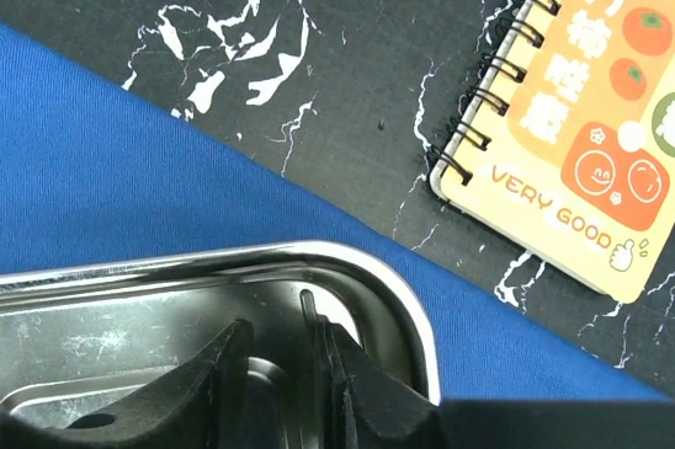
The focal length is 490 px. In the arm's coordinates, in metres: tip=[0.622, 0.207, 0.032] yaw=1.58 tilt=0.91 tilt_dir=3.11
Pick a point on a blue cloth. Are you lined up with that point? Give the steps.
Blue cloth: at (43, 167)
Spot straight below the gripper: (280, 330)
Offset right in the image ≈ -0.072 m
Offset up in the image ≈ 0.049 m
Image right, in the arm's axes = (cos(yaw), sin(yaw)) = (cos(1.58), sin(1.58)) = (-0.009, 1.000)
Image up, in the arm's axes = (-sin(yaw), cos(yaw)) = (-1.000, -0.009)
Move = offset right × image right + offset up × image up = -0.072 × (-0.009, 1.000) + 0.049 × (-1.000, -0.009) = (-0.048, -0.072) m
Target = tip + move = (0.622, 0.207) + (-0.048, -0.072) = (0.574, 0.135) m
Distance to move = √((-0.048)² + (-0.072)²) = 0.087 m
Lined up (within 0.02 m)? 0.087 ≥ 0.02, so no
